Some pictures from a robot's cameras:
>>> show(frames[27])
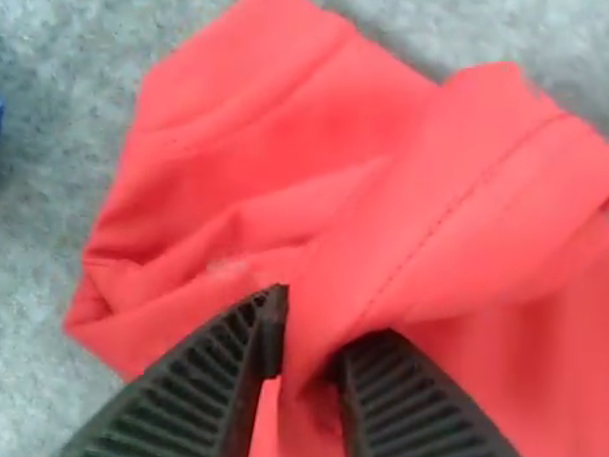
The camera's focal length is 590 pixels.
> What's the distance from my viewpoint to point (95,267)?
17.9 cm
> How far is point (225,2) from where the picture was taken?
18.2 cm
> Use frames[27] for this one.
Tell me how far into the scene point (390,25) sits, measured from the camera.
17.7 cm
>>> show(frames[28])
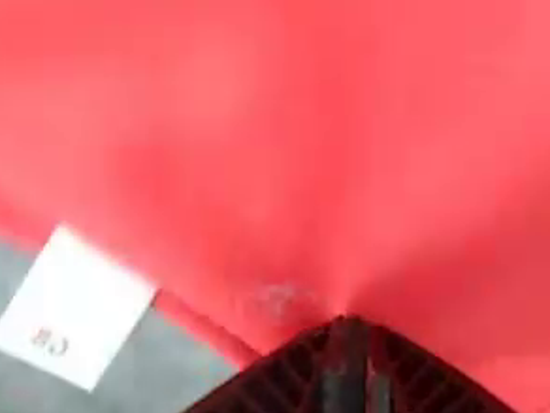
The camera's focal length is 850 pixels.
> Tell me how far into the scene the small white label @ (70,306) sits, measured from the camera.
16.3 cm
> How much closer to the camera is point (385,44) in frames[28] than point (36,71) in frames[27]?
7.5 cm
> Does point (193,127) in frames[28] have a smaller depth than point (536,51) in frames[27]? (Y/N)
Y
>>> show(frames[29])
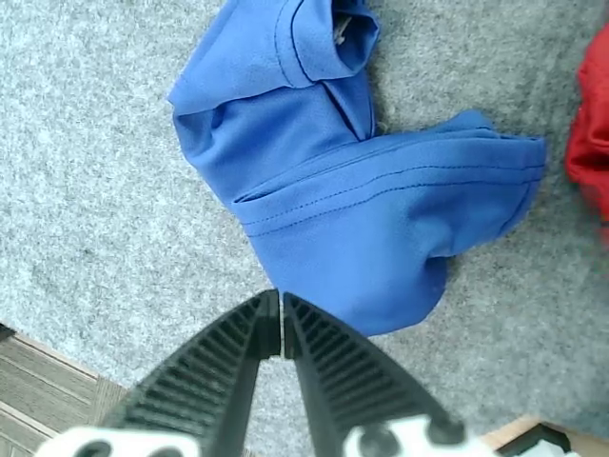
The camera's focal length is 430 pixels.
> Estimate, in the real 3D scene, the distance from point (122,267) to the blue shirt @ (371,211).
17.5 cm
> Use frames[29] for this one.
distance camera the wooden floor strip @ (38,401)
118.3 cm
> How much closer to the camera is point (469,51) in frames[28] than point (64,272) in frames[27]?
8.8 cm
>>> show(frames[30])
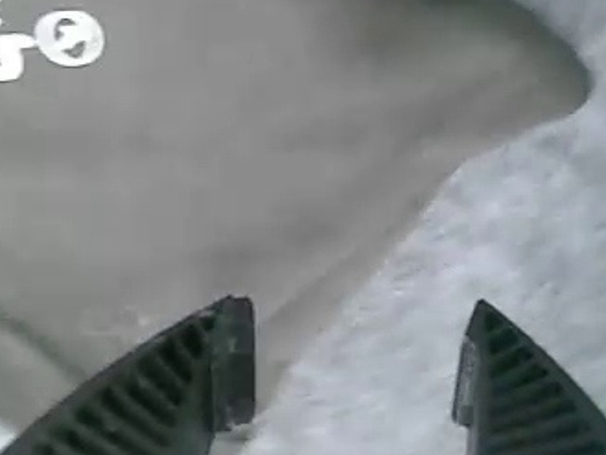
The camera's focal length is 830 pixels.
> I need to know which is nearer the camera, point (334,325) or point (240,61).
point (240,61)
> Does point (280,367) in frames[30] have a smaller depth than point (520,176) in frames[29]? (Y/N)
N
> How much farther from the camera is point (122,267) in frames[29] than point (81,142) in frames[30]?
6.7 cm
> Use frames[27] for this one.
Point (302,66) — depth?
16.2 cm
